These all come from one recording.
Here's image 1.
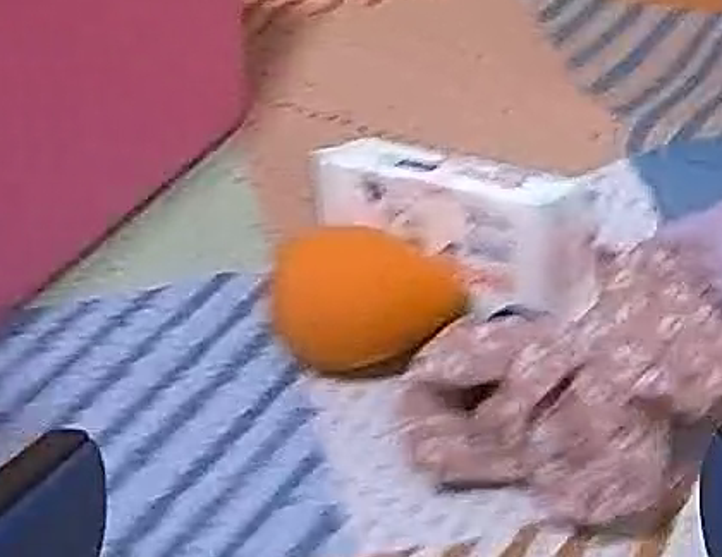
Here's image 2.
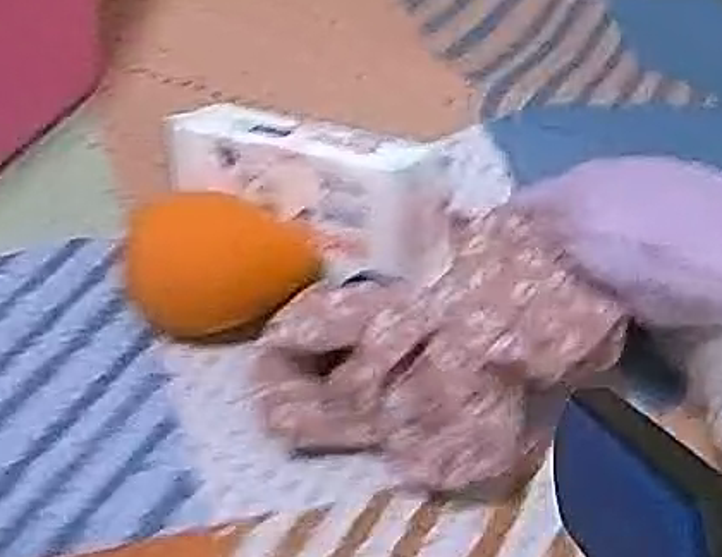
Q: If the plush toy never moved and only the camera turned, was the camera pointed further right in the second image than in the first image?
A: yes
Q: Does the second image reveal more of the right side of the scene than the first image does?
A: yes
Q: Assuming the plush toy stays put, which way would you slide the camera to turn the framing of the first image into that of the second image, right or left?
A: right
